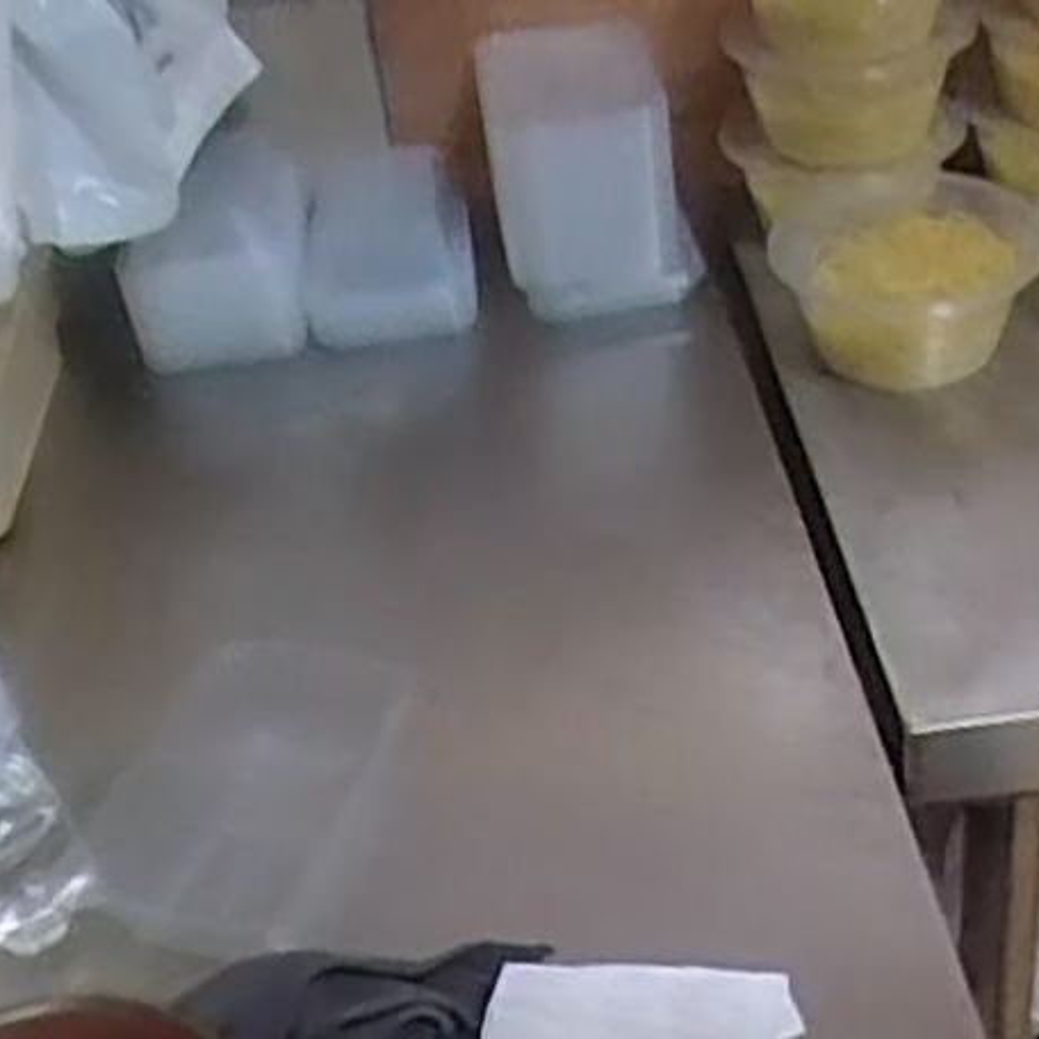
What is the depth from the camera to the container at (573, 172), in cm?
108.4
